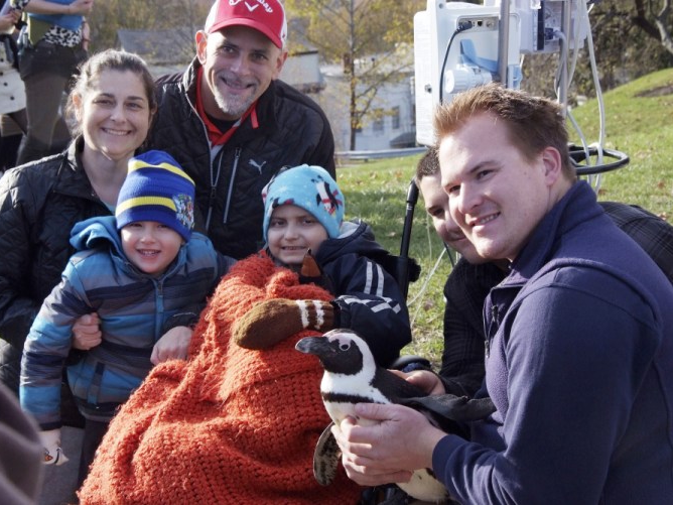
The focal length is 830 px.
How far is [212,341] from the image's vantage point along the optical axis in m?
2.86

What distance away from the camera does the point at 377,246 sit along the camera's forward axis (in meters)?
3.18

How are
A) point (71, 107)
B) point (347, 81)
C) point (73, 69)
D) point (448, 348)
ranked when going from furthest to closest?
point (347, 81)
point (73, 69)
point (71, 107)
point (448, 348)

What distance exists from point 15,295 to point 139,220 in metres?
0.67

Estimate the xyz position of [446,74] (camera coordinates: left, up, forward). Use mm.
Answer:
(-464, 750, 3506)

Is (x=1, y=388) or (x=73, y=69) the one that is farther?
(x=73, y=69)

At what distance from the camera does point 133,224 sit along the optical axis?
10.1 feet

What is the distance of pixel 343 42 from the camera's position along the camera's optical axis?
3301 centimetres

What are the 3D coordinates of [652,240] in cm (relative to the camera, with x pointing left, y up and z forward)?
(-95, 4, 252)

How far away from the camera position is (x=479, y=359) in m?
2.91

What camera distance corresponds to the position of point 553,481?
71.7 inches

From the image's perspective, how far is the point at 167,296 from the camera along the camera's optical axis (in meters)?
3.14

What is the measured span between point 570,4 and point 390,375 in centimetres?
208

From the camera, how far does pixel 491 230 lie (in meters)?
2.13

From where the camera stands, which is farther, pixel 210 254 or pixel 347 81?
pixel 347 81

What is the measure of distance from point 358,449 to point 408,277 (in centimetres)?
105

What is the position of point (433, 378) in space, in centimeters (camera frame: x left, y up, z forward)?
(-31, -40, 265)

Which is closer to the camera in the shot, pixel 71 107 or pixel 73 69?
pixel 71 107

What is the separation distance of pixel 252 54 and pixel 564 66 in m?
1.42

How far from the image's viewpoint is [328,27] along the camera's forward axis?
3253 centimetres

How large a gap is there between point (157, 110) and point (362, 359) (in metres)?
1.79

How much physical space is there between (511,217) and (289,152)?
5.86ft

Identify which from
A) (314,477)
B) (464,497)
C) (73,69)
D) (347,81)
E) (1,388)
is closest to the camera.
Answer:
(1,388)
